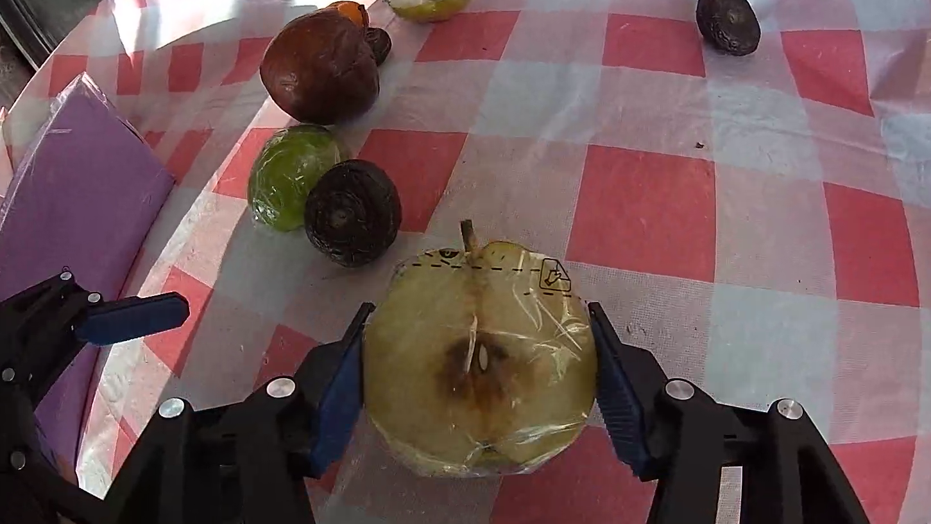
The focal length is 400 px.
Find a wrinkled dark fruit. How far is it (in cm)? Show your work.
Position in the image: (354, 221)
Edge pixels: (322, 253), (385, 172)
Size in pixels = √((385 - 322)² + (253 - 172)²) = 103 px
True size ≈ 4.1 cm
Depth = focal length · true size / size in pixels = 400 · 4.1 / 103 = 15.9 cm
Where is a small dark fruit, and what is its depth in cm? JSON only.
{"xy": [729, 22], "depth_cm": 16.1}
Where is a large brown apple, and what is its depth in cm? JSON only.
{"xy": [322, 73], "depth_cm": 16.8}
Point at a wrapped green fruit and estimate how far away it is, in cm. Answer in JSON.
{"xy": [290, 176], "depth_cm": 16.4}
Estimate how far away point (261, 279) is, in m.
0.17
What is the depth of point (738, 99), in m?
0.16
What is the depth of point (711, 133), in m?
0.15
